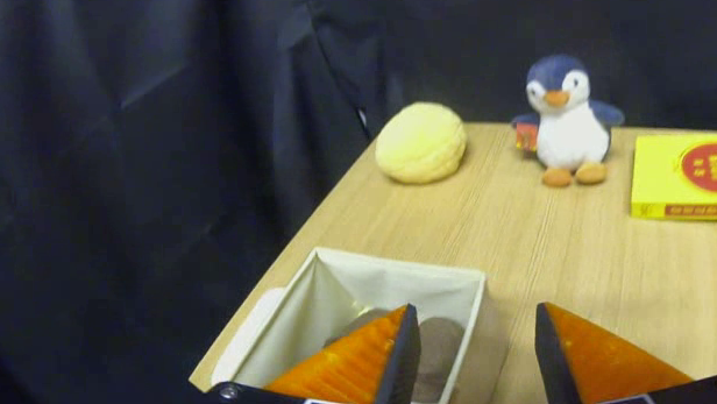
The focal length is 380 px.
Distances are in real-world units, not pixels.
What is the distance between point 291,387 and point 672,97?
2.759 ft

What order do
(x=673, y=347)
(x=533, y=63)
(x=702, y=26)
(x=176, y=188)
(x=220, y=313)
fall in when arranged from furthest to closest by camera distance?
(x=220, y=313) > (x=176, y=188) > (x=533, y=63) > (x=702, y=26) > (x=673, y=347)

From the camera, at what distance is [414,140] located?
63.8 cm

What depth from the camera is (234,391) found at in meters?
0.09

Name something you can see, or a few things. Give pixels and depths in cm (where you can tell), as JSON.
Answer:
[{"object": "wooden table", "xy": [705, 304], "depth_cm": 30.3}, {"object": "red circle", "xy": [714, 177], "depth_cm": 36.6}, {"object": "cream fabric storage box", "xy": [449, 292], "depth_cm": 33.3}, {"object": "yellow round cushion", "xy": [420, 142], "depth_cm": 63.4}, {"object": "plush penguin", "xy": [569, 121], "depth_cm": 50.8}, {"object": "shoe", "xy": [439, 356]}]

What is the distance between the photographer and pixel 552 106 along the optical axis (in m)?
0.50

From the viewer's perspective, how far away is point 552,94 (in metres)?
0.49

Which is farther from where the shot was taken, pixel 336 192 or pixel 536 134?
pixel 336 192

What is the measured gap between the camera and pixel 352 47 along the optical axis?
1.04 m

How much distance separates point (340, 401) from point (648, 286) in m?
0.45

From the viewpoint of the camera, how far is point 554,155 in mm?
543

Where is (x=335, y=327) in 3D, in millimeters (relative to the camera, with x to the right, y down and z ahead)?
(-36, 176, 451)

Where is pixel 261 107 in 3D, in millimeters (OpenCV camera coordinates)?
(-303, -306, 1091)

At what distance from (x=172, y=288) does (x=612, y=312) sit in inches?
38.72

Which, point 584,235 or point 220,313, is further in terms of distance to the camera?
point 220,313

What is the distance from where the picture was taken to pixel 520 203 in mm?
568

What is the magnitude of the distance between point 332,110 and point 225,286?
2.264 ft

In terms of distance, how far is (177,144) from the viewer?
889 mm
